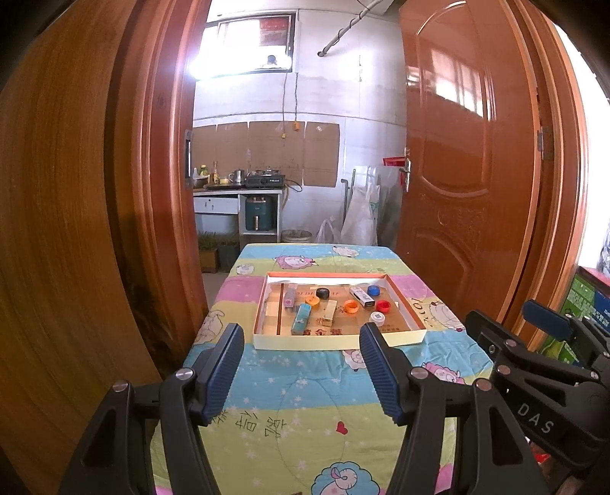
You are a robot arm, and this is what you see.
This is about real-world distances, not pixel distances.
Tell me how far it is between point (337, 270) and point (222, 266).
163.7 cm or so.
Give me the range from the camera to point (309, 125).
198.6 cm, roughly.
Nearer to camera: point (306, 425), or point (222, 266)?
The closer one is point (306, 425).
Judging by depth only, is point (337, 270) nearer to the viewer than point (310, 363)? Reply YES or NO.
NO.
Work out how far point (485, 275) is from the camera's viewpoint.
59.3 cm, roughly.
What's the range from the camera to point (251, 110)?
Around 190.5 cm.
What is the direct line distance between point (251, 110) and point (306, 425)?
Around 245.5 cm.
